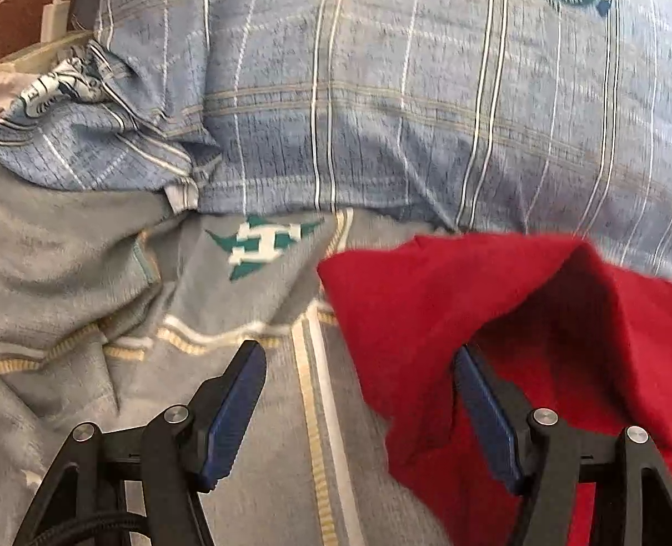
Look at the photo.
### More than 200 mm between the camera and the point at 561,220?
yep

### The point at 99,219 — depth? Give it in mm.
199

### nearer the camera? the point at 551,56 or the point at 133,495
point at 133,495

### How much further from the lens than the point at 490,421 is the point at 570,133? Give it in mm.
182

### what is distance of the point at 76,379 to the camera
Give it in mm.
148

### how far between the point at 76,379 and the point at 551,56
Give it in mm.
458

